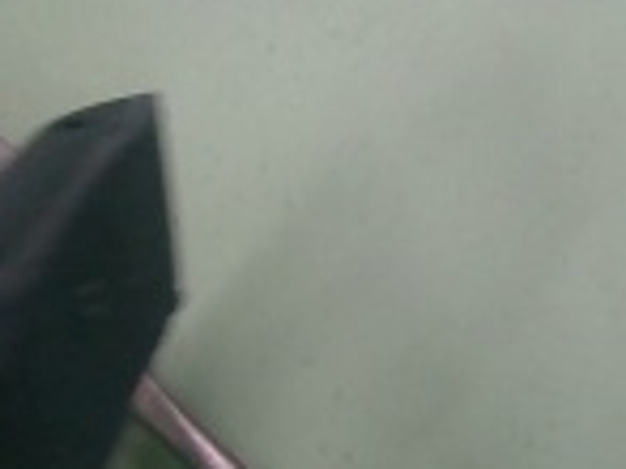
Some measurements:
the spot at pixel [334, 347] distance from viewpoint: 0.137 metres
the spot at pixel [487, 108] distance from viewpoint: 0.147 metres
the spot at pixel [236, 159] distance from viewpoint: 0.144 metres
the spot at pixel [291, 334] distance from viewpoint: 0.137 metres
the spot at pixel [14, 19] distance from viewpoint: 0.150 metres
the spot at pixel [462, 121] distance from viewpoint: 0.146 metres
